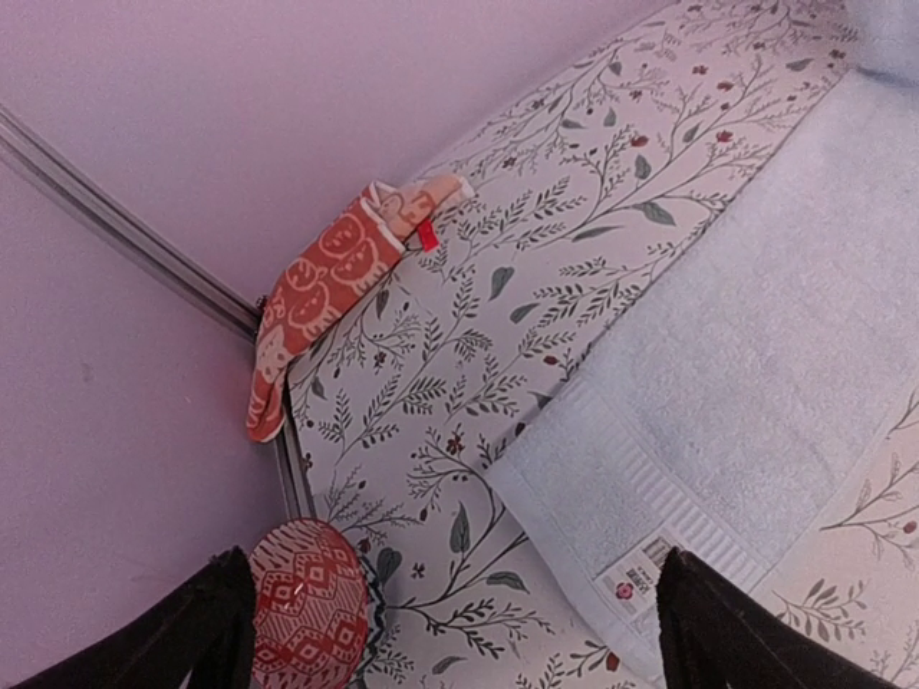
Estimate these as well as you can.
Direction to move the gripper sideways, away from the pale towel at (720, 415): left.
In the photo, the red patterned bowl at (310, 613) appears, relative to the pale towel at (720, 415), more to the left.
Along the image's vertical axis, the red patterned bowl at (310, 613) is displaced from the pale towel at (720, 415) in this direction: down.
